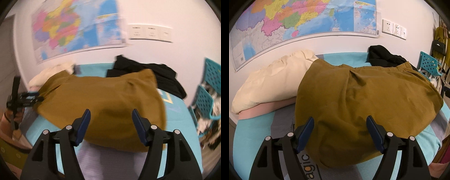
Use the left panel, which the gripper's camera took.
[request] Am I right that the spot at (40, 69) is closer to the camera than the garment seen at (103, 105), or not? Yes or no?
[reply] no
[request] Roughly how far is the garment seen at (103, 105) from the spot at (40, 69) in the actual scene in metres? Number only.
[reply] 0.955
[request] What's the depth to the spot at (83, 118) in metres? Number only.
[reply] 0.088
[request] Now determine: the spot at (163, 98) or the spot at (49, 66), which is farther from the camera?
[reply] spot at (49, 66)
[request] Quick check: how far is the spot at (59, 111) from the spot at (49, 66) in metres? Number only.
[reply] 0.664
